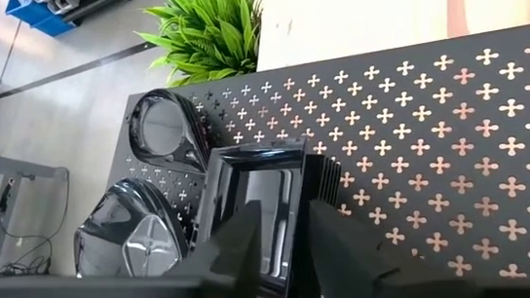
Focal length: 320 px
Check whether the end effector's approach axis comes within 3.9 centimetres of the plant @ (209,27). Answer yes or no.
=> no
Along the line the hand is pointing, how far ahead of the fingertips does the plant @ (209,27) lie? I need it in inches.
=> around 7.2 inches
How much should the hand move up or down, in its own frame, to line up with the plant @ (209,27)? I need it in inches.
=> 2.8 inches up
